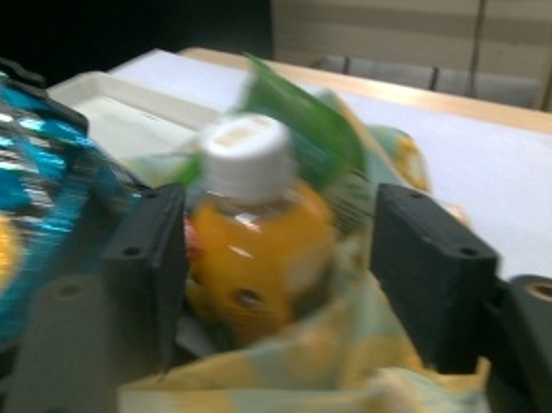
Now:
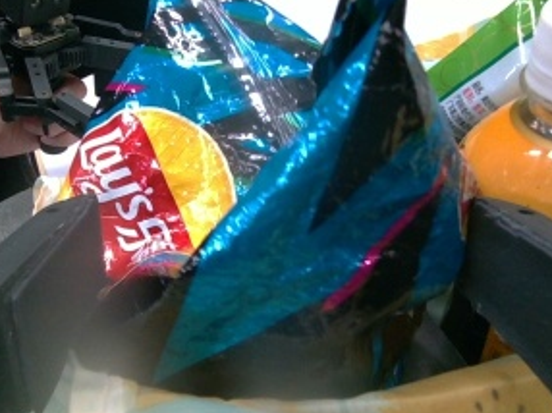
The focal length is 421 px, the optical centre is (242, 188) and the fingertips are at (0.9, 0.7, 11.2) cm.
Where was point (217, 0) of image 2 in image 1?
[16, 119]
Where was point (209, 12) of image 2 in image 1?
[13, 127]
